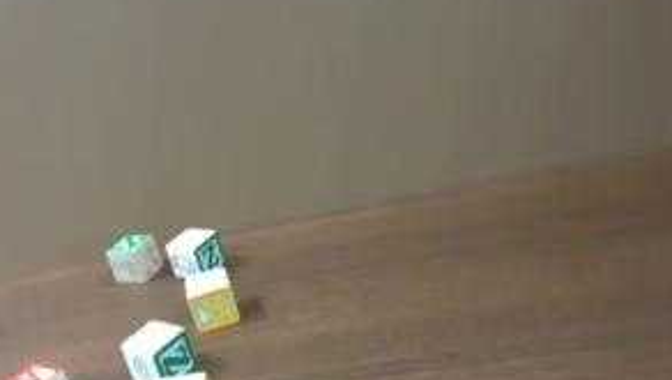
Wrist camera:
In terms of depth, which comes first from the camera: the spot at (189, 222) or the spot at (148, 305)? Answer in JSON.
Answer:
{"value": "spot at (148, 305)"}
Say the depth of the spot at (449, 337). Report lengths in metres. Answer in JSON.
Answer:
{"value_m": 0.432}
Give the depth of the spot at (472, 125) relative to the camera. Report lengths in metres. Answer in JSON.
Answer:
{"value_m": 0.607}
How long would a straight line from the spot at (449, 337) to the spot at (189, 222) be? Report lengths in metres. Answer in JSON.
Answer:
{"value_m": 0.289}
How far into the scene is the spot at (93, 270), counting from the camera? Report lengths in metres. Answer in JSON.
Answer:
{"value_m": 0.634}
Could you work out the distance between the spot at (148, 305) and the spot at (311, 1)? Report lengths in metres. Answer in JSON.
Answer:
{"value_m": 0.259}
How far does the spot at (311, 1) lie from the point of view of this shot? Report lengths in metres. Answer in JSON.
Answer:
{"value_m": 0.571}
